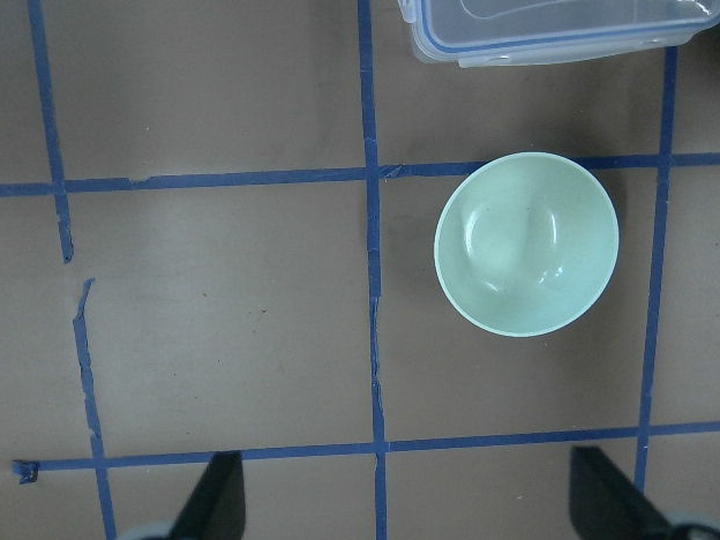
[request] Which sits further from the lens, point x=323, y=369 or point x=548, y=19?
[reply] point x=323, y=369
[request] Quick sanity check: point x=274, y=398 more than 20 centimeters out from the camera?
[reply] yes
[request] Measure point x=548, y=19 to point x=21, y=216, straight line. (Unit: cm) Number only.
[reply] 41.6
